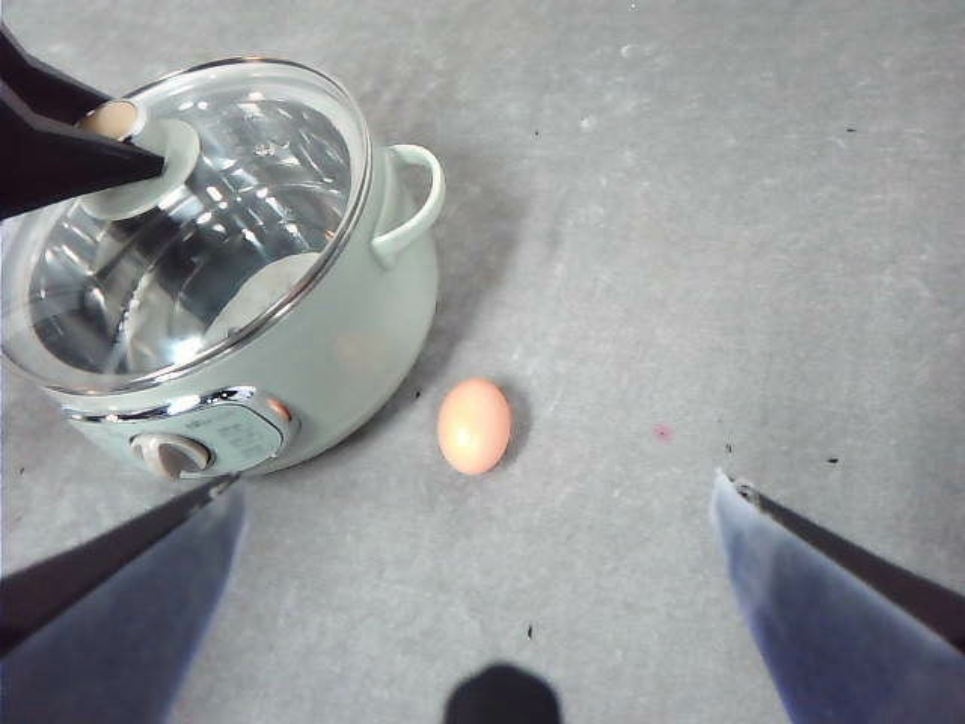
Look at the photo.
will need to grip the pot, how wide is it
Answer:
approximately 226 millimetres
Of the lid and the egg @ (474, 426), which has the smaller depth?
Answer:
the egg
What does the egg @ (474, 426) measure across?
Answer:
approximately 42 millimetres
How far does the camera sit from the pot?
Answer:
approximately 491 millimetres
